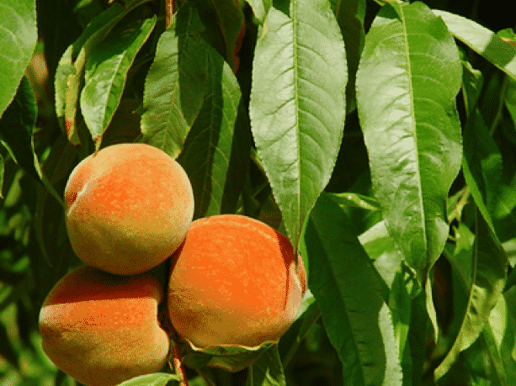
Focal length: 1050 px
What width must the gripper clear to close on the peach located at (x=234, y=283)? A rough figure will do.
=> Close to 7 cm.
